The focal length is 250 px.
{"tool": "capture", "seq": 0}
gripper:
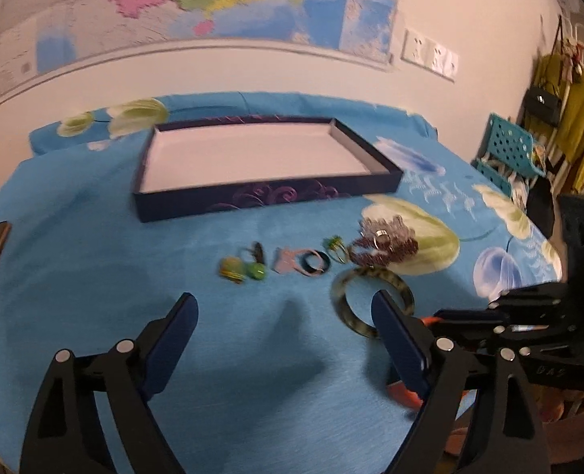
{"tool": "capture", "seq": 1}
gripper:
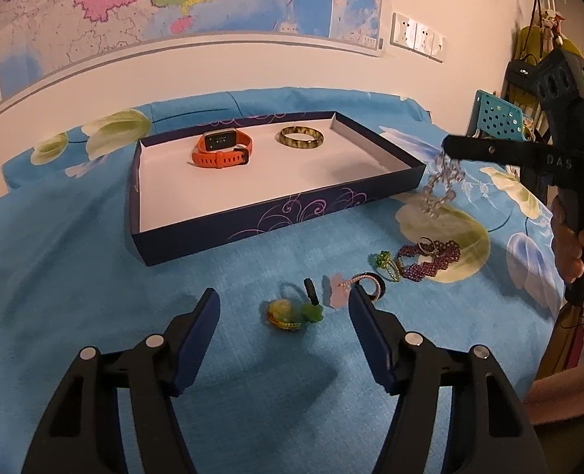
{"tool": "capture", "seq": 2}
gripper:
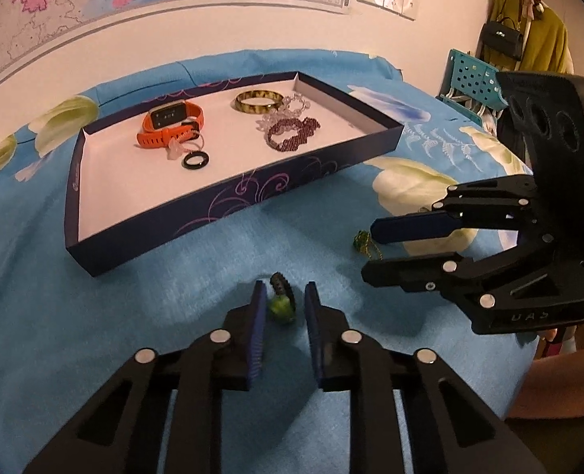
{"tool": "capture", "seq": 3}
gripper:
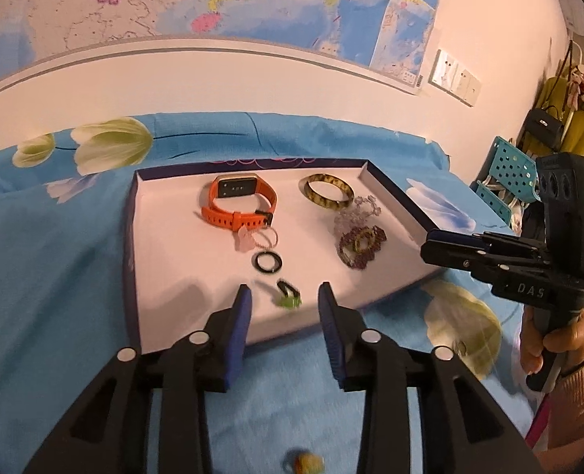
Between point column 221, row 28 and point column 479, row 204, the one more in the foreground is point column 221, row 28.
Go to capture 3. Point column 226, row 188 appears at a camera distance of 9.2 inches.
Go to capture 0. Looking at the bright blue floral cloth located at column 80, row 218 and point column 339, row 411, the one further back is the bright blue floral cloth located at column 80, row 218.
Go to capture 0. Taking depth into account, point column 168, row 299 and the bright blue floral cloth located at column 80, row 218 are 5.8 inches apart.
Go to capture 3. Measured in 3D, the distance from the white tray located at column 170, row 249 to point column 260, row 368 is 4.5 inches.
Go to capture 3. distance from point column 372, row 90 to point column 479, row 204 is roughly 13.1 inches
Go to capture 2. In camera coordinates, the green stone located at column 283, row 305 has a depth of 4.6 inches.
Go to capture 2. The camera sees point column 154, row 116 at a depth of 8.2 inches.
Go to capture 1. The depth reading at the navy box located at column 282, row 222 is 7.6 inches.
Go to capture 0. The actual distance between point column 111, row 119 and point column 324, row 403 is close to 20.1 inches.
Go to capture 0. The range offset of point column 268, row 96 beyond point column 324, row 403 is 12.0 inches.
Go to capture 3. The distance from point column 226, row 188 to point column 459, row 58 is 24.2 inches.
